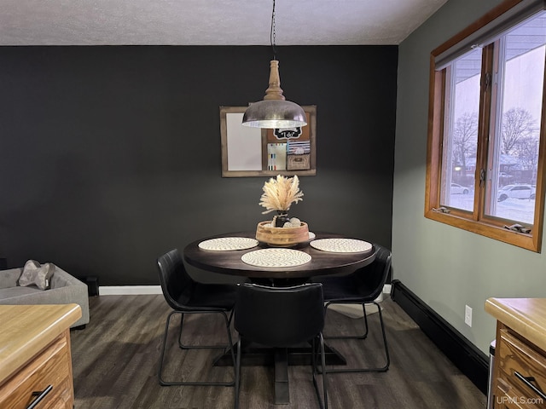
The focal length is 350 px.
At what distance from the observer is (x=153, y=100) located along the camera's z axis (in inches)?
135

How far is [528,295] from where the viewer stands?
5.60ft

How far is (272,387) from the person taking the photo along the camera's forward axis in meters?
2.05

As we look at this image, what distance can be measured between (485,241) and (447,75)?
131cm

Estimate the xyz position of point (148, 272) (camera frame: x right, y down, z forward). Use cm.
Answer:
(-130, 70, 360)

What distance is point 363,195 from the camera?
355 cm

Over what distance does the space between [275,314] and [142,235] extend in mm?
2363

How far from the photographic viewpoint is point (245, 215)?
11.6 feet

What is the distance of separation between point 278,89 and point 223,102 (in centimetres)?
138

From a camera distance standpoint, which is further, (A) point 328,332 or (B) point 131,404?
(A) point 328,332

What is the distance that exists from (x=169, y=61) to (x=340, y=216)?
230 centimetres

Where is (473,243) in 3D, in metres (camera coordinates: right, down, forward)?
(1.25, 0.24, 2.16)

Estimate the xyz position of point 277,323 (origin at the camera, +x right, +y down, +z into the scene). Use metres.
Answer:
(0.02, 0.56, 1.64)

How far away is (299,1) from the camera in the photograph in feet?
8.11

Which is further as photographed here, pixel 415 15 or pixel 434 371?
pixel 415 15

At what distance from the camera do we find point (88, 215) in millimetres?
3523

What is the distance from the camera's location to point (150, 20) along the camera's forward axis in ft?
9.10

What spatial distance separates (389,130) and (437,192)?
38.8 inches

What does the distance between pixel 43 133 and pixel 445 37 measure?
3664mm

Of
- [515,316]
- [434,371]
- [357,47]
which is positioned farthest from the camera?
[357,47]

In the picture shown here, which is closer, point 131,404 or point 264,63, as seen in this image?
point 131,404

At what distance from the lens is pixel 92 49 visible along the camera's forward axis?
11.0 ft

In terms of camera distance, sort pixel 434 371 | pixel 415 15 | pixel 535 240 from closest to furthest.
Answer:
pixel 535 240
pixel 434 371
pixel 415 15
